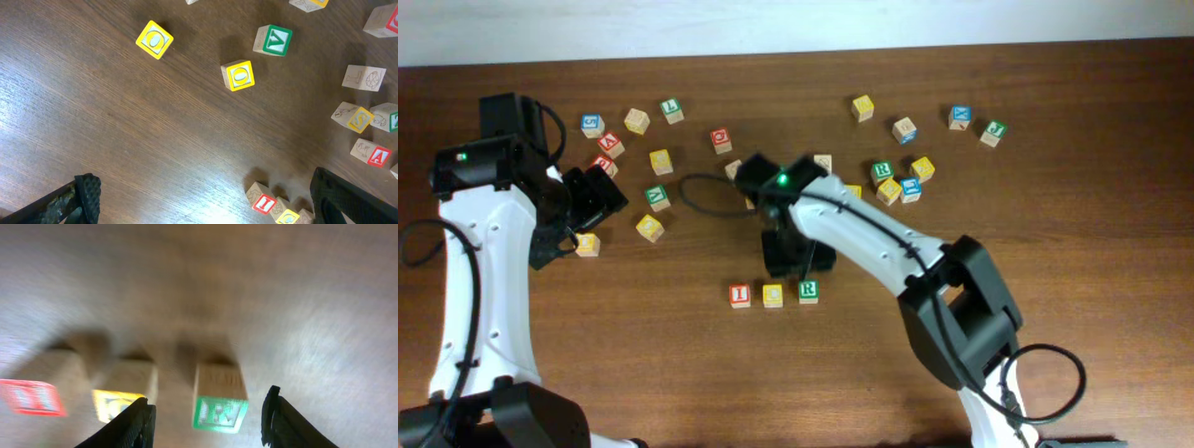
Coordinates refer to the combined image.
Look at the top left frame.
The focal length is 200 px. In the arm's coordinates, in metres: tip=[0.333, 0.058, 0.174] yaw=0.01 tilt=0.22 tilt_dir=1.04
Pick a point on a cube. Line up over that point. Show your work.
Cube: at (378, 155)
Spot straight below the gripper: (183, 101)
Gap right in the image ≈ 0.290 m
Gap up in the image ≈ -0.082 m
Image right, in the arm's axes = (cos(yaw), sin(yaw)) = (cos(0.01), sin(0.01)) = (1.000, 0.010)
Image up, in the arm's axes = (-sin(yaw), cos(yaw)) = (-0.010, 1.000)
Move = gap right × image right + gap up × image up = 0.290 × (1.000, 0.010) + (-0.082) × (-0.010, 1.000) = (0.291, -0.079) m
Goal = tip + move = (0.333, 0.058) + (0.291, -0.079) = (0.624, -0.021) m
Length of the move = √(0.291² + (-0.079)²) = 0.302 m
Lined up already (within 0.02 m)? 0.302 ≥ 0.02, so no
